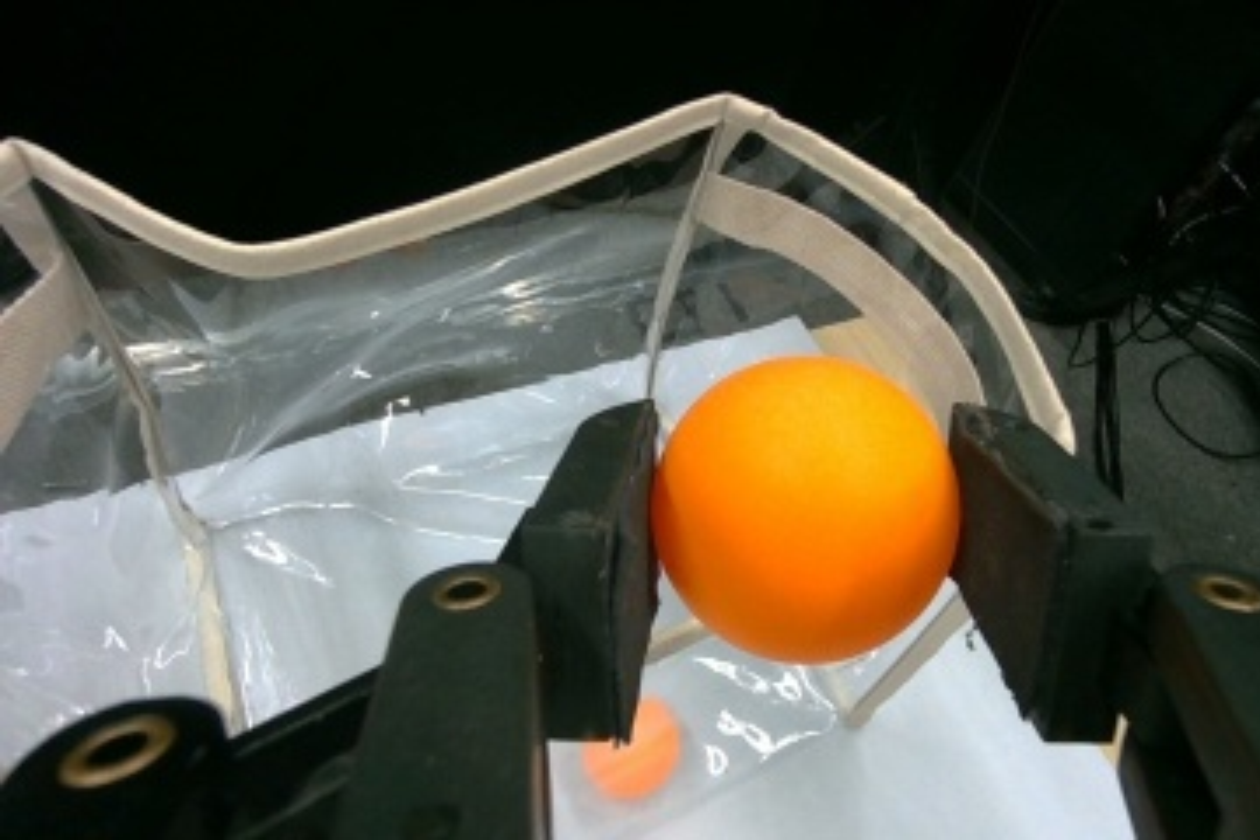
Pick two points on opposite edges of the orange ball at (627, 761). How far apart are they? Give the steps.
Physical span ≈ 4.0 cm
Endpoints: (596, 786), (677, 724)
Span in the image = sqrt((677 - 596)^2 + (786 - 724)^2) = 102 px
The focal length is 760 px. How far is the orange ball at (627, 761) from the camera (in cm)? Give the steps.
Depth = focal length * physical span / span in the image = 760 * 4.0 / 102 = 29.8 cm
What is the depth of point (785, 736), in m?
0.35
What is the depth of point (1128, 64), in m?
1.26
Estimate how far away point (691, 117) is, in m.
0.26
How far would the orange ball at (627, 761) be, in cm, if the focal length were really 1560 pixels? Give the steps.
Depth = focal length * physical span / span in the image = 1560 * 4.0 / 102 = 61.2 cm
